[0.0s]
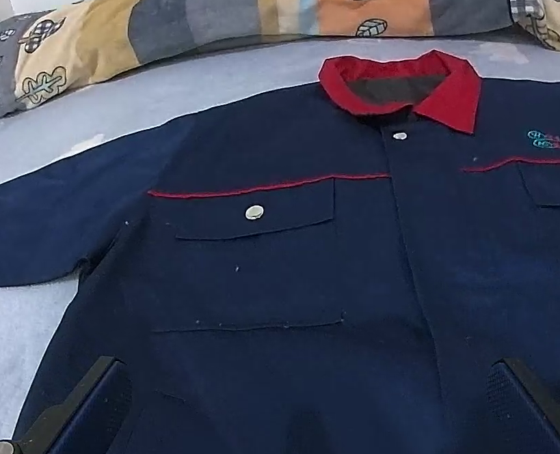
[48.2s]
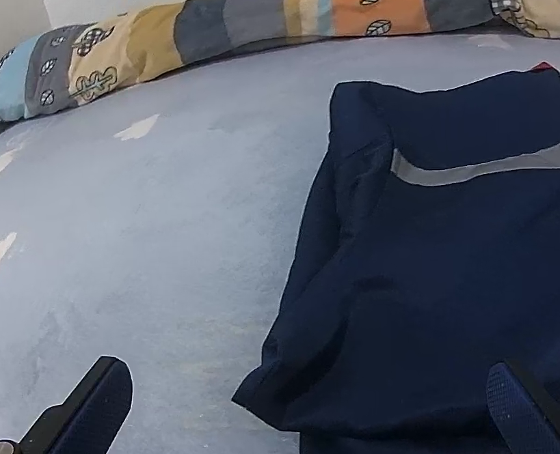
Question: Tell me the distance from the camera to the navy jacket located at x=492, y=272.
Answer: 0.20 metres.

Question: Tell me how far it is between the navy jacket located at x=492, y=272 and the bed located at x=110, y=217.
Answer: 0.36 metres.

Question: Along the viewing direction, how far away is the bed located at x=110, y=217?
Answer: 0.42 metres.

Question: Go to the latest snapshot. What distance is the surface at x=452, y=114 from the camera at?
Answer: 0.32 metres.

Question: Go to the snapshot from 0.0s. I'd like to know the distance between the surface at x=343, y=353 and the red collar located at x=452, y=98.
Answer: 0.30 metres.

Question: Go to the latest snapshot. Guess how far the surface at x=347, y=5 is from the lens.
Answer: 0.68 metres.

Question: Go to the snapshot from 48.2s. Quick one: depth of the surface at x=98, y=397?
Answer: 0.09 metres.

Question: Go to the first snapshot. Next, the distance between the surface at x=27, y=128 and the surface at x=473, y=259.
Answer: 0.71 metres.

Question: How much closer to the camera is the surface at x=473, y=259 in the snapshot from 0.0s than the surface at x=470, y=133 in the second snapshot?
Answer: 0.05 metres.

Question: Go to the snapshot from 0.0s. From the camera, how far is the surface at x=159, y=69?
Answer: 0.66 metres.

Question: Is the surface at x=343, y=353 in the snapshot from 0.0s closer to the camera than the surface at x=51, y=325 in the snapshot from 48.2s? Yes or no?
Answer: Yes.

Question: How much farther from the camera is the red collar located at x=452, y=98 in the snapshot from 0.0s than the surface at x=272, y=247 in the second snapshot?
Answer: 0.07 metres.

